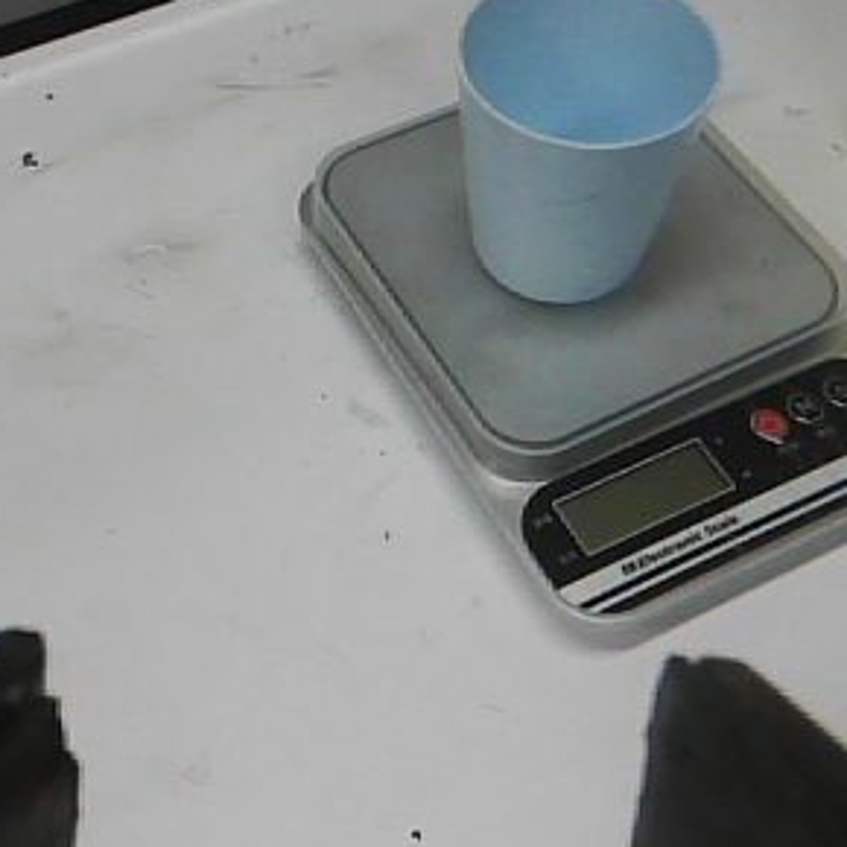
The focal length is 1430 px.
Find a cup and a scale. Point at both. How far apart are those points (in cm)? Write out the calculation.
Cup: at (585, 62), depth ~ 44.9 cm
Scale: at (676, 436), depth ~ 45.1 cm
Offset in the image plane ~ 12.1 cm
Depth offset = 45.1 - 44.9 = 0.2 cm
Distance = sqrt(offset in the image plane**2 + depth offset**2) = sqrt(12.1**2 + 0.2**2) = 12.1 cm
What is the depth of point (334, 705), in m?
0.420
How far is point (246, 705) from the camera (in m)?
0.420
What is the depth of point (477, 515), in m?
0.459
